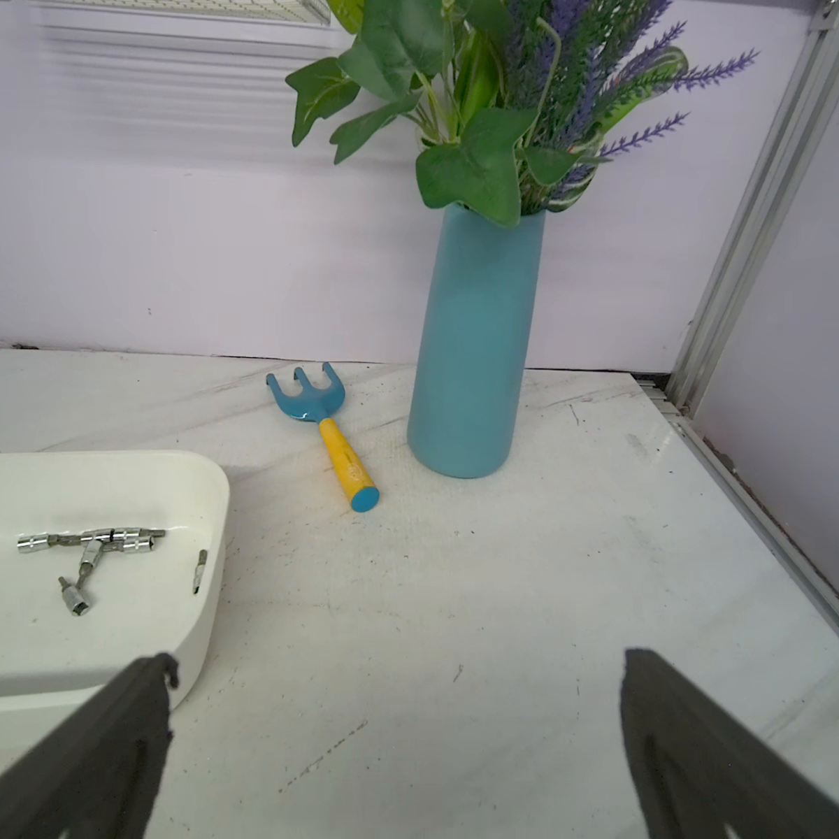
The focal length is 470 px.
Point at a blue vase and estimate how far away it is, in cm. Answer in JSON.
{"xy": [483, 287], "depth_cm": 33.7}
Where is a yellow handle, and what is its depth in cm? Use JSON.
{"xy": [362, 493], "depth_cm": 38.0}
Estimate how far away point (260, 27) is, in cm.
41.1
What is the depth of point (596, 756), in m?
0.261
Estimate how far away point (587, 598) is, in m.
0.339
